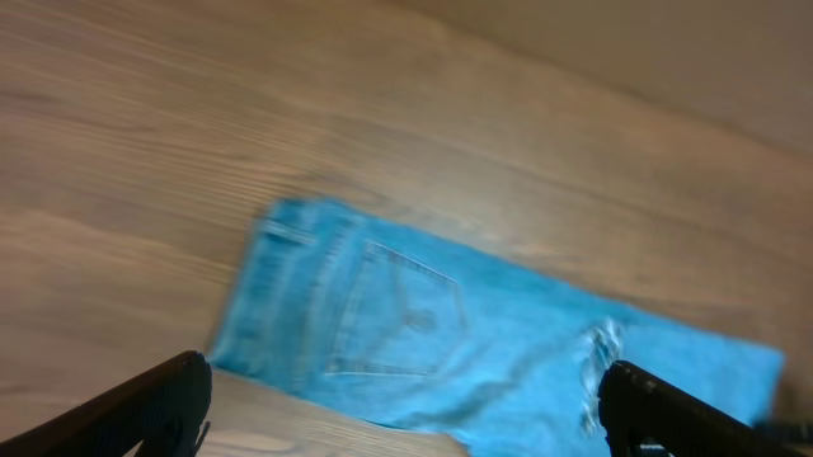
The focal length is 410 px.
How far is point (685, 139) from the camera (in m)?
0.590
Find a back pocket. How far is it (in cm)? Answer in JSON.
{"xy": [402, 323], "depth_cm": 47.4}
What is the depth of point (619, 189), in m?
0.556
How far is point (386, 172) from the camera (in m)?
0.501
